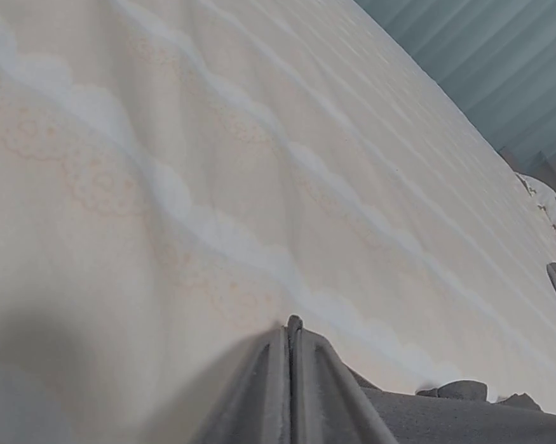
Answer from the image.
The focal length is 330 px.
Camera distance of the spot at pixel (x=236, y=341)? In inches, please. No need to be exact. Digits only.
4
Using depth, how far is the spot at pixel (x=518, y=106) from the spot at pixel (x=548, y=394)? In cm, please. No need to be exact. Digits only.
155
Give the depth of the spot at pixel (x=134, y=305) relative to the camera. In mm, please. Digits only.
76
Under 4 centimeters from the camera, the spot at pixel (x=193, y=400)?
Nope.
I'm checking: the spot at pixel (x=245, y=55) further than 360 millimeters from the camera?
Nope.
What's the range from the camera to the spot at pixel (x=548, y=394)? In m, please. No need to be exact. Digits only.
0.23
